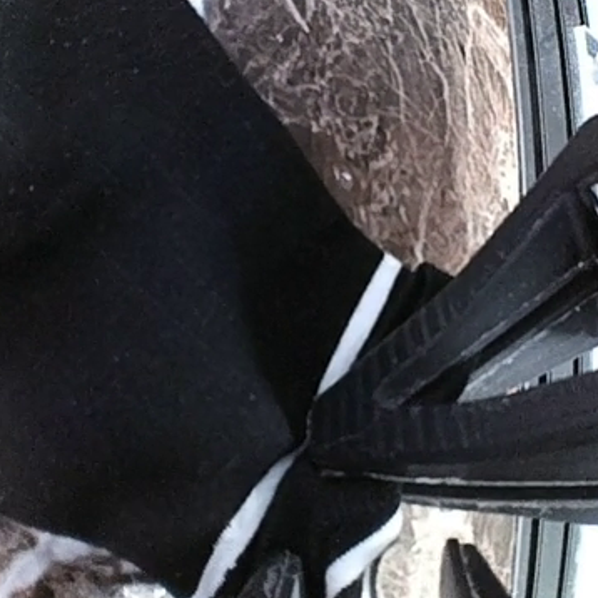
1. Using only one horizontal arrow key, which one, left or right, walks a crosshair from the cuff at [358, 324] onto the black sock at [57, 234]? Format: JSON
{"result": "left"}
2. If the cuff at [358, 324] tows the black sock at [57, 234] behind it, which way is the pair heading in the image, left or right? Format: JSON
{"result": "right"}
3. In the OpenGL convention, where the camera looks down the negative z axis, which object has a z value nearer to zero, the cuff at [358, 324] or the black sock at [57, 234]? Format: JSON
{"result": "the black sock"}
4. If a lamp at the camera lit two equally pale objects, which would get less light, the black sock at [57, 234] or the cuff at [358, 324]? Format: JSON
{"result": "the cuff"}
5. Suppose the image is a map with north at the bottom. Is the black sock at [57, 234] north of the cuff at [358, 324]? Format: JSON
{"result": "no"}
